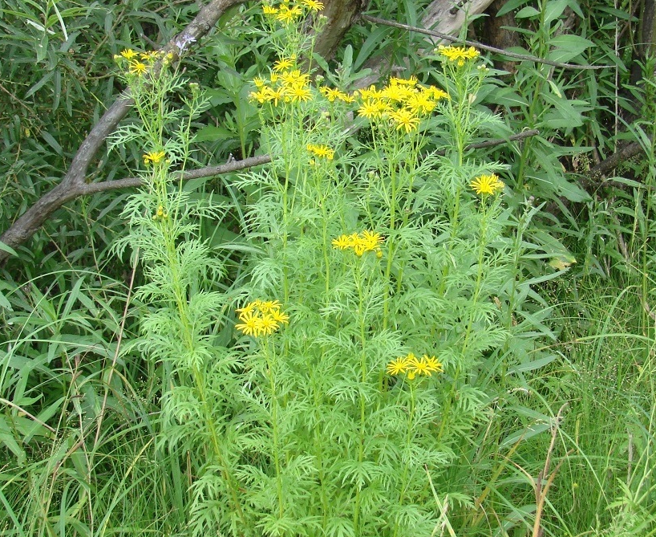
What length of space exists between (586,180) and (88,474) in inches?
109

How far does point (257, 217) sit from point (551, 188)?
5.28 feet

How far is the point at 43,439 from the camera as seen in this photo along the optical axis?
2.48 meters

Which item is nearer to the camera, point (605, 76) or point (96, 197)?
point (96, 197)

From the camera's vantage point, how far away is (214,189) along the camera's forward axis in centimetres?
329

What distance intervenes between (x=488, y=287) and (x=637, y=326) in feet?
5.13

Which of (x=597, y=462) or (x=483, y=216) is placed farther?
(x=597, y=462)

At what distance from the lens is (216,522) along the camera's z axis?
2187mm

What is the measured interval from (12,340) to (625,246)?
109 inches

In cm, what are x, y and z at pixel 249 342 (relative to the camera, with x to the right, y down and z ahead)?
(-27, 25, 257)

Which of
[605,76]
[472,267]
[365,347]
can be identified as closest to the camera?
[365,347]

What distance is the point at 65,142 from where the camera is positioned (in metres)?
3.17

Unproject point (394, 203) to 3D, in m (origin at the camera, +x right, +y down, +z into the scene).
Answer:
(0.16, -0.16, 1.82)

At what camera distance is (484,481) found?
2.31m

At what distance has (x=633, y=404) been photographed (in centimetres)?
246

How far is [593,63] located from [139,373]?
264 centimetres

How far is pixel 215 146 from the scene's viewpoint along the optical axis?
126 inches

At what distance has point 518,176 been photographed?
3.19 m

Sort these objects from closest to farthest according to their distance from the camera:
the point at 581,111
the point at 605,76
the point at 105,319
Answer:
the point at 105,319, the point at 581,111, the point at 605,76

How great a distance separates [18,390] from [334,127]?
126cm

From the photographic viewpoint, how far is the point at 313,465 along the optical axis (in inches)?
74.9

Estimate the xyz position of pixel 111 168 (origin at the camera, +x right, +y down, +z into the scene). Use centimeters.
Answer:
(-87, -40, 305)

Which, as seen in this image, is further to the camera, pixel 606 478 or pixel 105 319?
pixel 105 319
